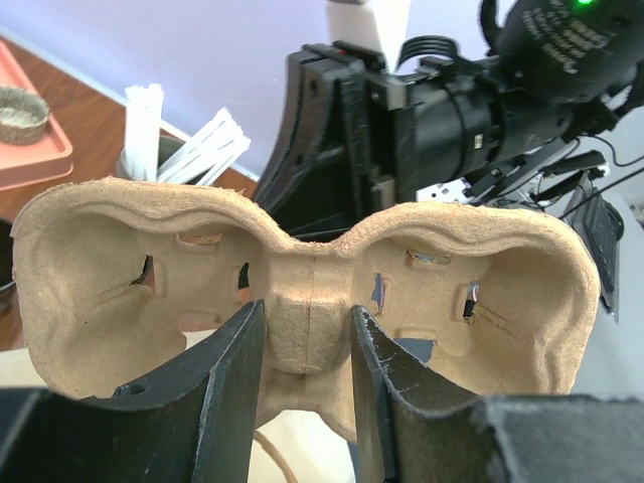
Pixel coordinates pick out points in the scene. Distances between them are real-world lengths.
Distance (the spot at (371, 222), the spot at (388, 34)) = 8.8 cm
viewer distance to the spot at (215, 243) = 16.5 cm
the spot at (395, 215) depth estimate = 13.4 cm
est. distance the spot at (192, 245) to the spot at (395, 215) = 8.7 cm
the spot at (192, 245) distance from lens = 16.6 cm
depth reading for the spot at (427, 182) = 20.2 cm
